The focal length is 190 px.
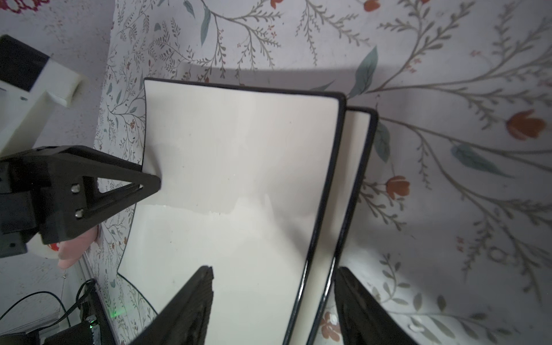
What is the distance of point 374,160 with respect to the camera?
0.115m

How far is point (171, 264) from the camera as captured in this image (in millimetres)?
194

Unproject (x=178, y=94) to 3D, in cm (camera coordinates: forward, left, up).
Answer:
(18.4, 9.1, 6.6)

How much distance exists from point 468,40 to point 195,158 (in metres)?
0.193

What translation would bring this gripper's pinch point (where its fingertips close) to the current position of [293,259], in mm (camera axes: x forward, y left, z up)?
(29, -13, -4)

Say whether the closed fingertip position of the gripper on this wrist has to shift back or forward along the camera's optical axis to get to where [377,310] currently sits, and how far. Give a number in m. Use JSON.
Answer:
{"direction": "back", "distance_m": 0.028}

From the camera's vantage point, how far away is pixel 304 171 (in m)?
0.119

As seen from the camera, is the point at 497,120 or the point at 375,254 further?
the point at 375,254

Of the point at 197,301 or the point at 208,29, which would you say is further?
the point at 208,29

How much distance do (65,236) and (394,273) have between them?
240 millimetres

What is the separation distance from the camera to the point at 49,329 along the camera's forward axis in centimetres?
41.3

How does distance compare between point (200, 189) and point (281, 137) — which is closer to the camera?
point (281, 137)

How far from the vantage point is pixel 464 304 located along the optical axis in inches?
3.58

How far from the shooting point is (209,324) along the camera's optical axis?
15.9 cm

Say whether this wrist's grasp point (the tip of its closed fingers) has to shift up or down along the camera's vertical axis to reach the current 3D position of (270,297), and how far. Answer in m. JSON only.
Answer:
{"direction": "down", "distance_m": 0.031}

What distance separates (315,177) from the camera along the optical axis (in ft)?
0.379

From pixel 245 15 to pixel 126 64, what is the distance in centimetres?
29.5

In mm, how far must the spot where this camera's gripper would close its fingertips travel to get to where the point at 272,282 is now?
42

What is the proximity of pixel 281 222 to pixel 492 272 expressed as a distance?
10.3 centimetres

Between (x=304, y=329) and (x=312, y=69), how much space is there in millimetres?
162

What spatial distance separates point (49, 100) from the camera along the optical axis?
156 mm

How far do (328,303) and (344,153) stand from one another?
0.092 meters

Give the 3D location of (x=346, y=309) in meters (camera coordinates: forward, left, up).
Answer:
(0.082, -0.031, -0.056)

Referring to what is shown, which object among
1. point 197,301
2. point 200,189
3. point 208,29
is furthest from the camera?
point 208,29

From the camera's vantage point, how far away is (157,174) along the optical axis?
8.36 inches

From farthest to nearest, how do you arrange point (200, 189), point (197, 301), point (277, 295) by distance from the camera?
point (200, 189) → point (277, 295) → point (197, 301)

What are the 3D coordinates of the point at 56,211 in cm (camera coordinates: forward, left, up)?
(15.0, 16.9, -3.2)
